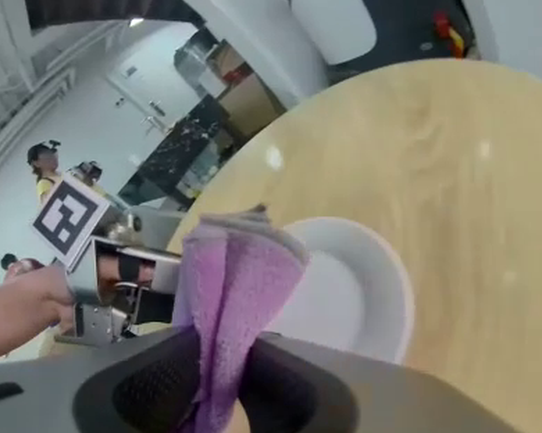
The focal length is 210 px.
Is the surface at x=79, y=96 farther from the camera than the surface at x=204, y=176, or is it the other way around? -> surface at x=79, y=96
For this image, determine the depth of the surface at x=77, y=188. Answer in centimeters. Roughly is fine. Number only. -> 13
Is the surface at x=193, y=124 less than 40 centimeters away from where the picture was taken? Write 1 for yes and 0 for no. -> 0
What's the z-distance of the surface at x=49, y=228 from the camera? Answer in centimeters. Roughly is fine. Number only. -> 11
Distance of the surface at x=321, y=315 from the lens? Answer in centimeters. Roughly is fine. Number only. -> 14
How much distance lies between the surface at x=204, y=176 and the surface at x=49, y=228, point to point? Answer in centimeters. Roughly is fine. Number only. -> 132
